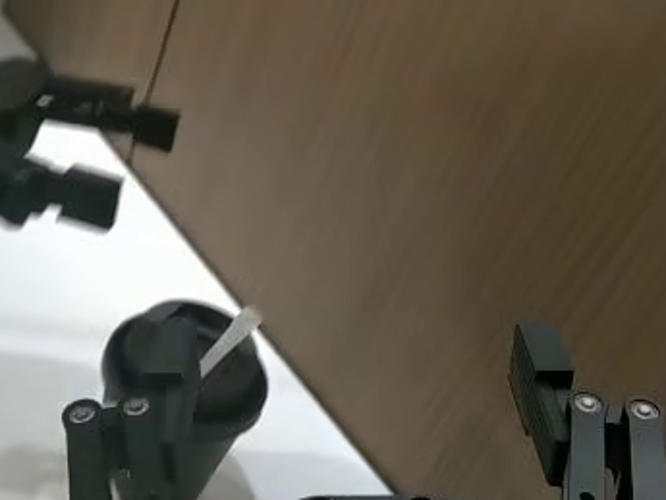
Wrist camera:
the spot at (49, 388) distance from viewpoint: 0.485 metres.
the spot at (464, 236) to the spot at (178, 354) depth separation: 0.301 metres.
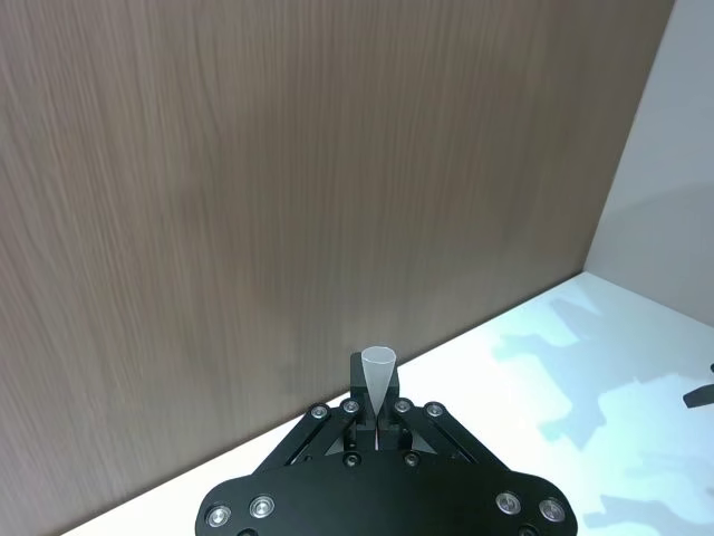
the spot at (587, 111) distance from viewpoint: 0.575 metres.
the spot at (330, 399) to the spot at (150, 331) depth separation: 0.174 metres.
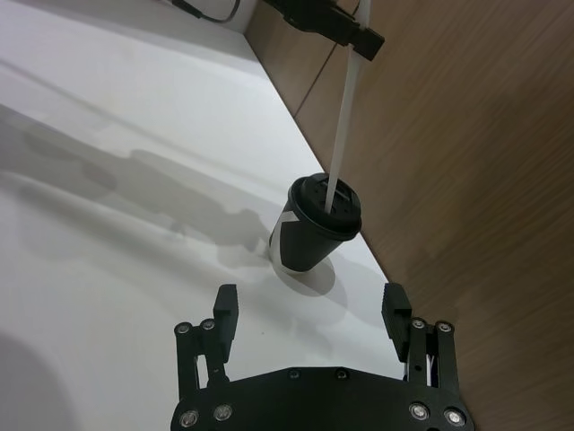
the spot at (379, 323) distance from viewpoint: 0.441 metres.
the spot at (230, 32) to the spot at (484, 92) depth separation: 0.479 metres.
